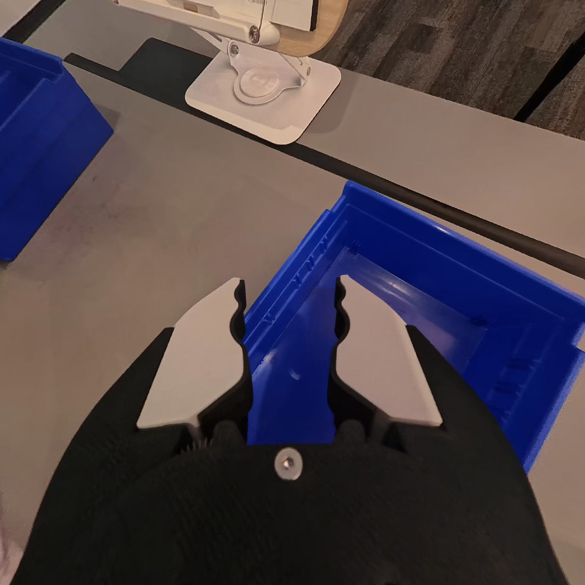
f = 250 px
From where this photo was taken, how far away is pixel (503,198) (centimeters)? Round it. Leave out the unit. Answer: 31
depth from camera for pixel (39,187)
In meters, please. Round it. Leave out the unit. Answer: 0.36
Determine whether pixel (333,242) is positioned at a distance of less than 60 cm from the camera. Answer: Yes.
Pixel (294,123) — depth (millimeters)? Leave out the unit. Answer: 371
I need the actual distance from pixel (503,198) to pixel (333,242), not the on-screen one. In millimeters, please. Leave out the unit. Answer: 232
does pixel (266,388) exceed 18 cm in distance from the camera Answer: Yes.
